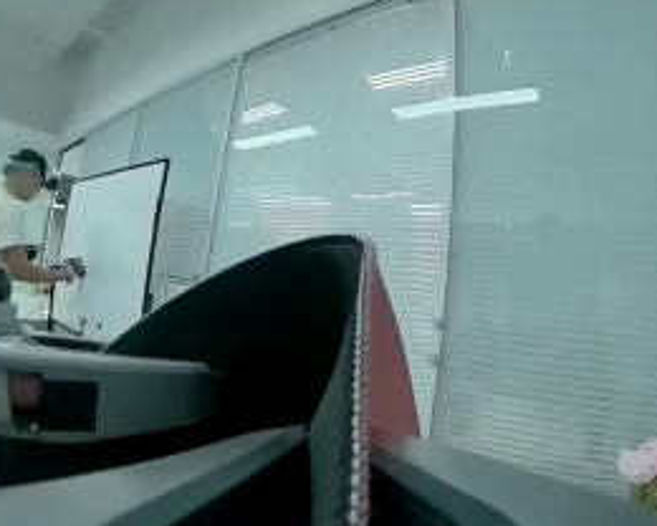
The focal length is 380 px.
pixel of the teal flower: not visible
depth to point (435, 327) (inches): 41.7
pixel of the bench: not in view
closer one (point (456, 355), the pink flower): pink flower
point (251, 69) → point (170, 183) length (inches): 30.3
